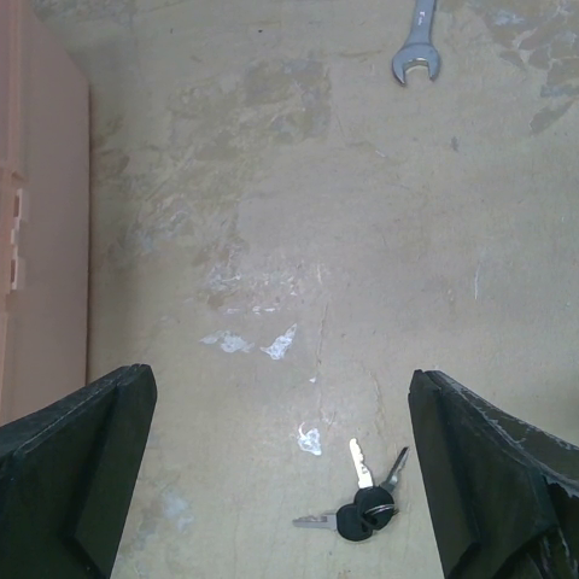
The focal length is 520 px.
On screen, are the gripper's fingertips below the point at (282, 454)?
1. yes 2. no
2.
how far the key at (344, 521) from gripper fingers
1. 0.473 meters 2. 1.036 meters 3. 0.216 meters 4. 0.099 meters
3.
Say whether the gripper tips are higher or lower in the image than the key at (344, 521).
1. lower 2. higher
2.
